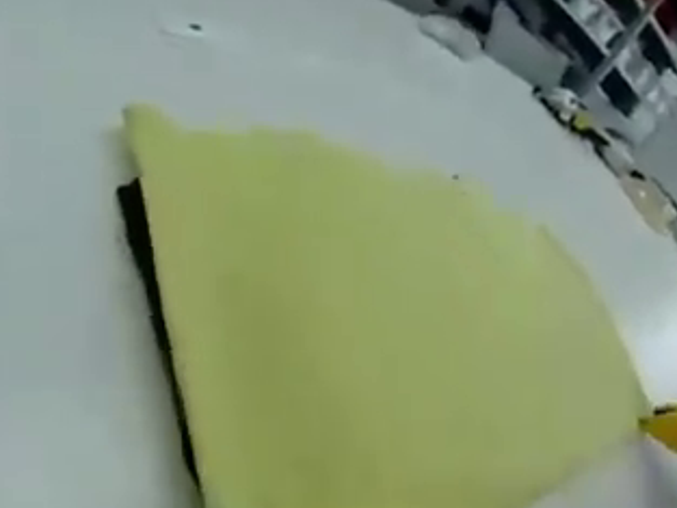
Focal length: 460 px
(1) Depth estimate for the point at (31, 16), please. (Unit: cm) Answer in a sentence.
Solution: Looking through the camera, the point at (31, 16) is about 26.0 cm away.
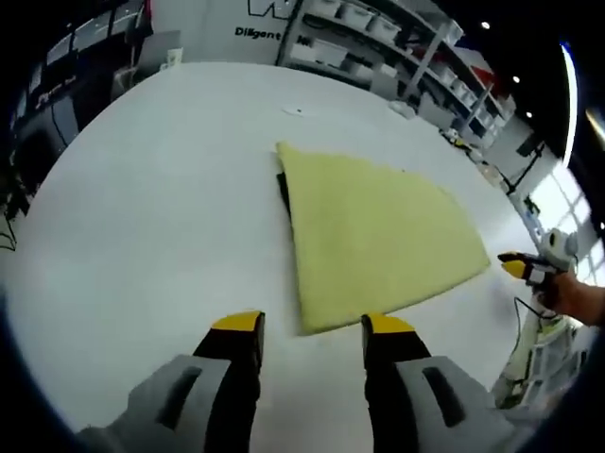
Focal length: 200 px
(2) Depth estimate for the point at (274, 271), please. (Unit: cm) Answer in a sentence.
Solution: Looking through the camera, the point at (274, 271) is about 15.9 cm away.
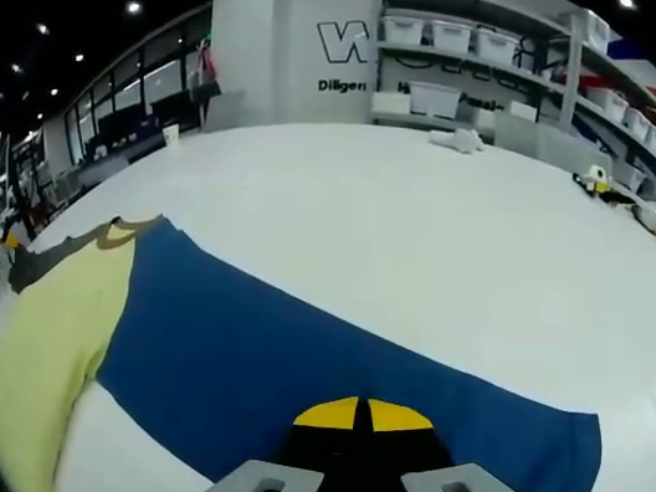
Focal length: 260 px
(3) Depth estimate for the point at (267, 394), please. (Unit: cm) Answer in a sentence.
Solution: Looking through the camera, the point at (267, 394) is about 11.9 cm away.
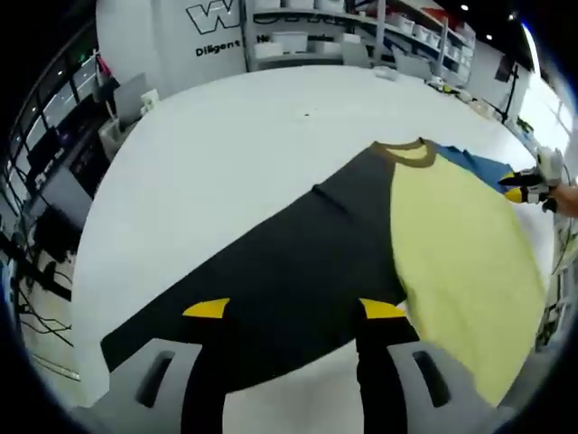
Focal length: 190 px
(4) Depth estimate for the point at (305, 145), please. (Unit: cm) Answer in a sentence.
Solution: Looking through the camera, the point at (305, 145) is about 27.1 cm away.
